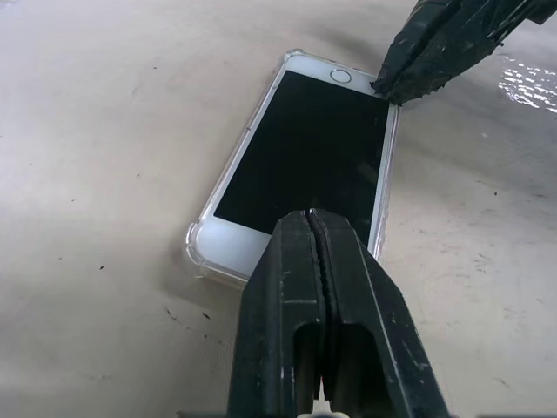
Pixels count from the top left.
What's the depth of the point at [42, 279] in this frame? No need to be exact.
10 centimeters

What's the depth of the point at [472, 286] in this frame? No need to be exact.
11 centimeters

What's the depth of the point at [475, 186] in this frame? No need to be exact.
14 centimeters

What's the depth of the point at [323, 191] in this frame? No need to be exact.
12 centimeters

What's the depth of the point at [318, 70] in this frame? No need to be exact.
16 centimeters

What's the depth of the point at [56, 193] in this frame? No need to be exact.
11 centimeters

